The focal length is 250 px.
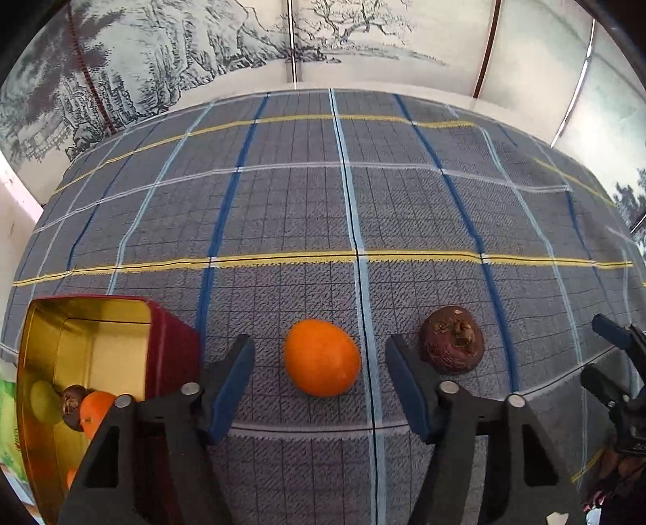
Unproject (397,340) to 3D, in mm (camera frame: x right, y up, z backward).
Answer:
(33, -28, -100)

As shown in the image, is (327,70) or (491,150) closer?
(491,150)

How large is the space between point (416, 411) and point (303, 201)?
169 millimetres

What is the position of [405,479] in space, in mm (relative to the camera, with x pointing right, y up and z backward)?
(48, -116, -99)

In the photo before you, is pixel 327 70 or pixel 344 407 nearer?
pixel 344 407

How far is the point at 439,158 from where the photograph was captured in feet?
0.758

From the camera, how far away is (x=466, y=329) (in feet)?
0.392

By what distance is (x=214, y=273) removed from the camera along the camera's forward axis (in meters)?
0.164

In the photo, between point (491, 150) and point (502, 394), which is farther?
point (491, 150)

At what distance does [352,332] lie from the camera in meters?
0.144

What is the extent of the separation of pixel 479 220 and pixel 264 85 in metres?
0.547

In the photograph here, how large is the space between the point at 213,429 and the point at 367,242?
0.149 meters

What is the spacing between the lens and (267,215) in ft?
0.620

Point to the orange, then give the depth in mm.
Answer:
(322, 358), 107 mm

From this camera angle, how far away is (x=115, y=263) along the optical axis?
17.1cm

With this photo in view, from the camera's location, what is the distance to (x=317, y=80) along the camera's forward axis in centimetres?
45.6

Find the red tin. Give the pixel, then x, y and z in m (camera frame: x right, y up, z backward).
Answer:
(170,343), at (-0.075, -0.034, -0.104)

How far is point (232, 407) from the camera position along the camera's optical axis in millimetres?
77

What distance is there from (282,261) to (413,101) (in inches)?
13.71
